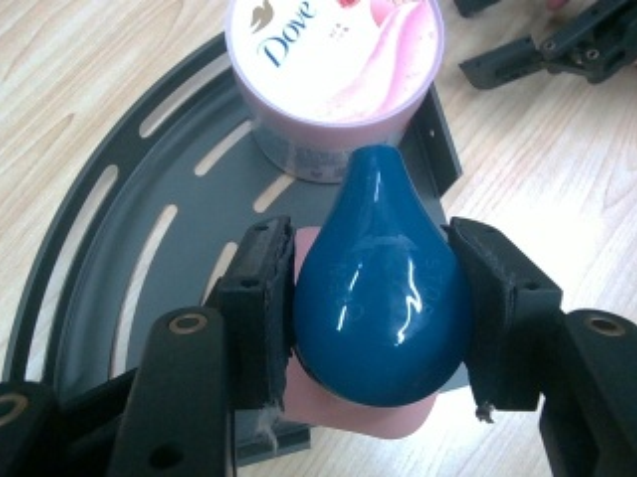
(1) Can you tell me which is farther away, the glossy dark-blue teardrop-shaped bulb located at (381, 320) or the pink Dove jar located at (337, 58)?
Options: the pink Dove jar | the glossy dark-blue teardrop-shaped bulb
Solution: the pink Dove jar
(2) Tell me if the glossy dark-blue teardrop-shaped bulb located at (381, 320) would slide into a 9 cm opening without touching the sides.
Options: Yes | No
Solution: Yes
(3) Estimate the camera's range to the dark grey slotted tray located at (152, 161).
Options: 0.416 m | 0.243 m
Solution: 0.243 m
